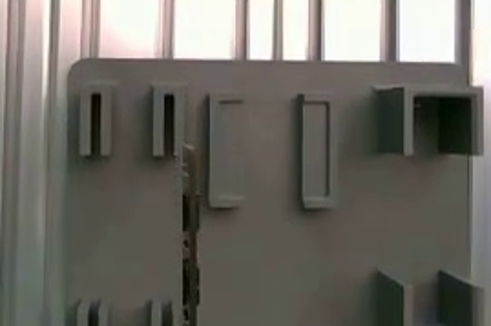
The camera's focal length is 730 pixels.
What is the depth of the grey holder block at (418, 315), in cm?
34.4
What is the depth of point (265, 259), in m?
0.372
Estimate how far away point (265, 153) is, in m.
0.373
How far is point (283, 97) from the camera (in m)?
0.374
